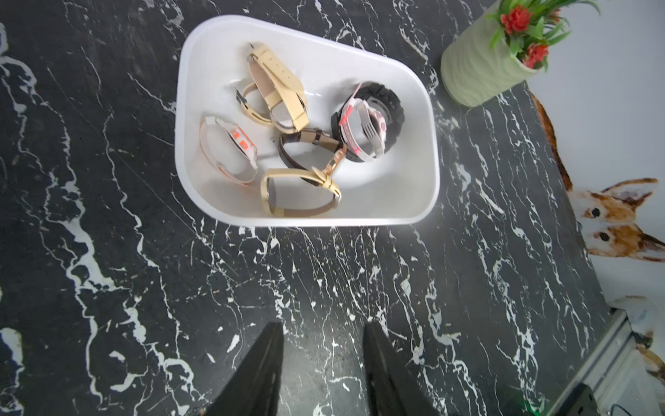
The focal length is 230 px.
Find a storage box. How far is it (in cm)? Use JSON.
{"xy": [413, 201], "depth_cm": 25.2}
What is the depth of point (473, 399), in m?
0.299
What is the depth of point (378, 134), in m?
0.246
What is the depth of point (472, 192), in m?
0.352
